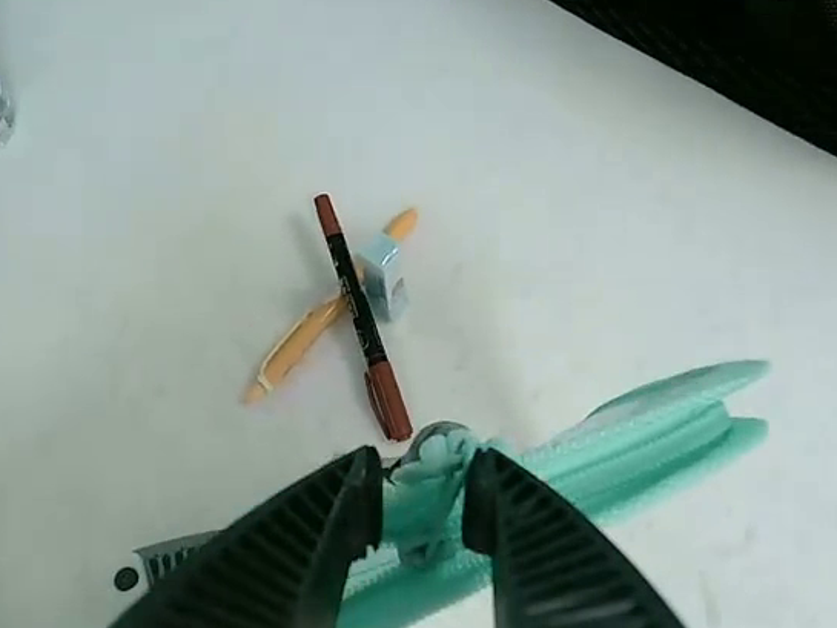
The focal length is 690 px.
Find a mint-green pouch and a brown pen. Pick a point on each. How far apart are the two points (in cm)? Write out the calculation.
Mint-green pouch: at (593, 466), depth: about 16.9 cm
Brown pen: at (381, 384), depth: about 33.2 cm
Difference in the image plane: about 6.1 cm
Depth difference = 33.2 - 16.9 = 16.3 cm
Total distance = sqrt(difference in the image plane^2 + depth difference^2) = sqrt(6.1^2 + 16.3^2) = 17.4 cm
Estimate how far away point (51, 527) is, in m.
0.327
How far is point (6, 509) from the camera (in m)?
0.329
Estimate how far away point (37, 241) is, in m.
0.374
